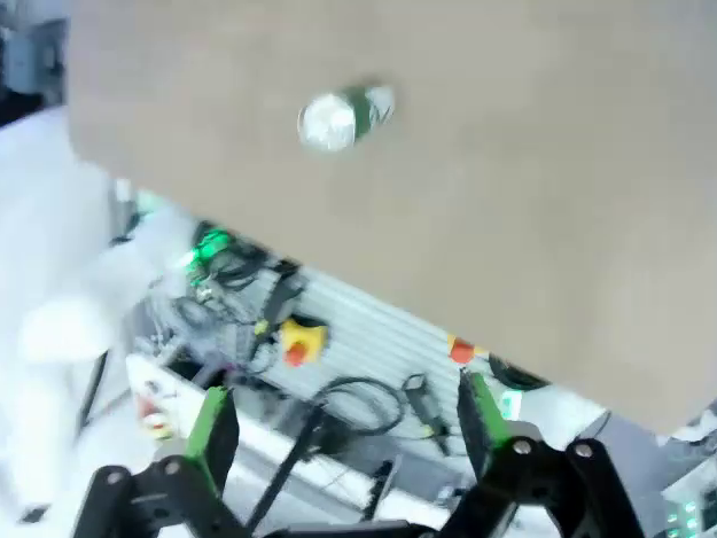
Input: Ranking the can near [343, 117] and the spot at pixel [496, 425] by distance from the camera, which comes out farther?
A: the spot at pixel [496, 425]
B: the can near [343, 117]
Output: B
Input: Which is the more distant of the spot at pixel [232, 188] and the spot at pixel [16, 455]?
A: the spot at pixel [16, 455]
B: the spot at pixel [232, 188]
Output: A
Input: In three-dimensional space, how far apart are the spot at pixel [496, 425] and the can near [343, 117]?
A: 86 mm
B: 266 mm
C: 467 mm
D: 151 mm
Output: B
